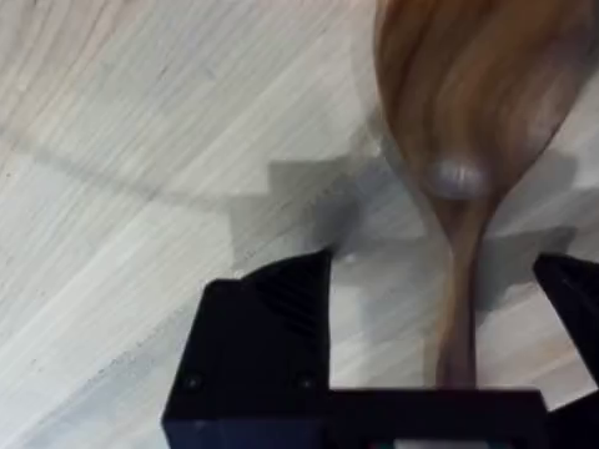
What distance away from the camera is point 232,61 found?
158mm

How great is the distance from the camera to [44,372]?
253mm

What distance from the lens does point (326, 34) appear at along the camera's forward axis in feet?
0.50

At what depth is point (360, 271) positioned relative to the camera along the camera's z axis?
211 millimetres

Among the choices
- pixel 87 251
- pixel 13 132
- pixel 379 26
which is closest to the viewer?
pixel 379 26

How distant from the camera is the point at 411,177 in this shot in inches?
7.19

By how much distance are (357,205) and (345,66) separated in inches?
2.26

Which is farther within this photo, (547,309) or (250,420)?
(547,309)

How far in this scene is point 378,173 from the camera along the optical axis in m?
0.18

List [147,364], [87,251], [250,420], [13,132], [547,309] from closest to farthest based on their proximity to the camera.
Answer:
1. [250,420]
2. [13,132]
3. [87,251]
4. [547,309]
5. [147,364]

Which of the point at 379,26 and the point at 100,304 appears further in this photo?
the point at 100,304

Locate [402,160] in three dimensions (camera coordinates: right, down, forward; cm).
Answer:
(4.1, -2.6, 17.8)

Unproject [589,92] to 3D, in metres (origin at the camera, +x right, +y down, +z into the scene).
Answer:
(0.108, -0.049, 0.162)

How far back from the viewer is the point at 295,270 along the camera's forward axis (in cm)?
17.1

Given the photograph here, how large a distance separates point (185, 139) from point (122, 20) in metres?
0.04

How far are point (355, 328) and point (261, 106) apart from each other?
4.92 inches

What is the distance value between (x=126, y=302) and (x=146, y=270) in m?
0.02

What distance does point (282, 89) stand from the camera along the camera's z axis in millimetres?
163

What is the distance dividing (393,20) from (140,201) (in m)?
0.12

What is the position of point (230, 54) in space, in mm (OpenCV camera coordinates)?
(-23, -58, 157)

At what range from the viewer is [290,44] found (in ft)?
0.51

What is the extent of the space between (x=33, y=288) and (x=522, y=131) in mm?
220
